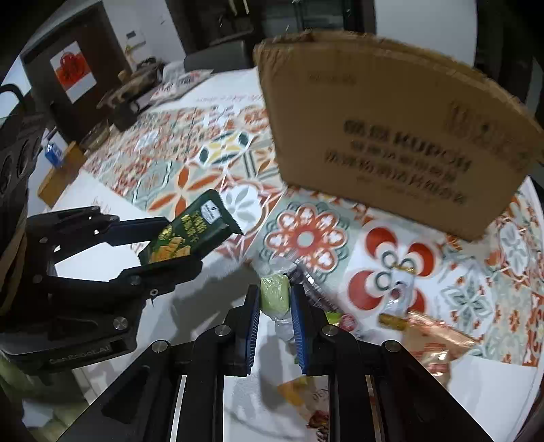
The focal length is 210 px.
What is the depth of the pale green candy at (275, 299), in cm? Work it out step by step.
Physical span ≈ 2.7 cm
Endpoints: (275, 274), (275, 319)
Span in the image = 319 − 274 = 45 px
Distance = focal length × physical span ÷ span in the image = 210 × 2.7 ÷ 45 = 12.6 cm
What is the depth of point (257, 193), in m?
0.237
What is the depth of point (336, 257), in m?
0.181
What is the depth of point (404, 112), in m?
0.098
